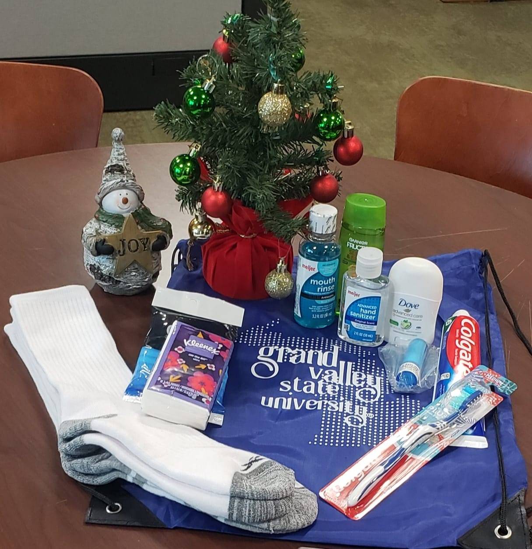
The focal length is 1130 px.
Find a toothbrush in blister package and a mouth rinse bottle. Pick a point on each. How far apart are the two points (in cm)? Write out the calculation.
Toothbrush in blister package: at (415, 443), depth: about 101.0 cm
Mouth rinse bottle: at (318, 271), depth: about 111.2 cm
Gap across the image: about 17.5 cm
Depth gap = 111.2 - 101.0 = 10.2 cm
Distance = sqrt(gap across the image^2 + depth gap^2) = sqrt(17.5^2 + 10.2^2) = 20.3 cm
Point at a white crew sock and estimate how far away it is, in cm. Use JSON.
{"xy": [131, 434], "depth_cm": 95.8}
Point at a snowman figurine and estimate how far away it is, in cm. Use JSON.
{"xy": [124, 230], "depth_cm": 114.2}
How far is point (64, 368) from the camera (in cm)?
106.3
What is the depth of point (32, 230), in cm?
129.2
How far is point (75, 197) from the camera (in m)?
1.370
